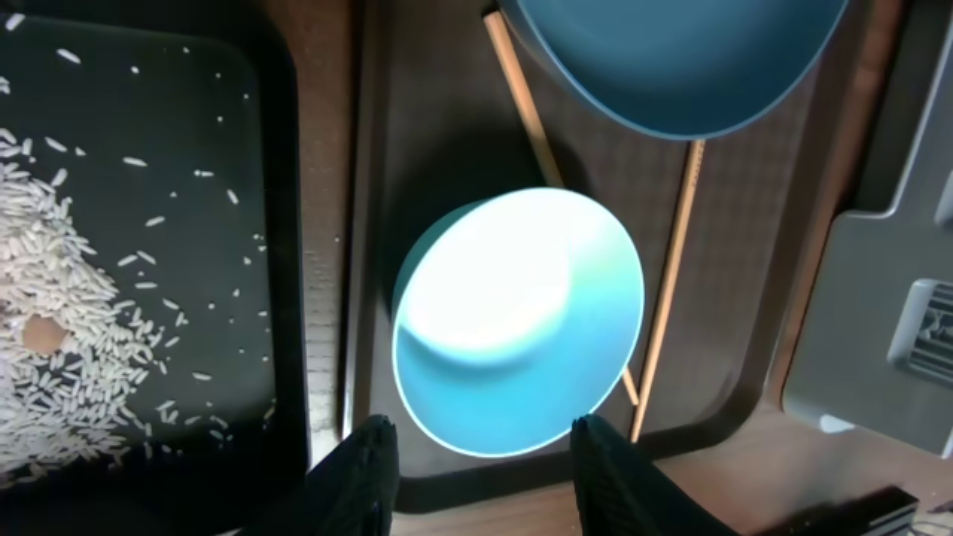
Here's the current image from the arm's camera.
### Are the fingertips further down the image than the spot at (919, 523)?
no

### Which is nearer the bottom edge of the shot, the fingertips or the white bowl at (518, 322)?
the fingertips

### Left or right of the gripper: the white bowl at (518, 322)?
right

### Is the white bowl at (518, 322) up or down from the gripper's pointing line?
down

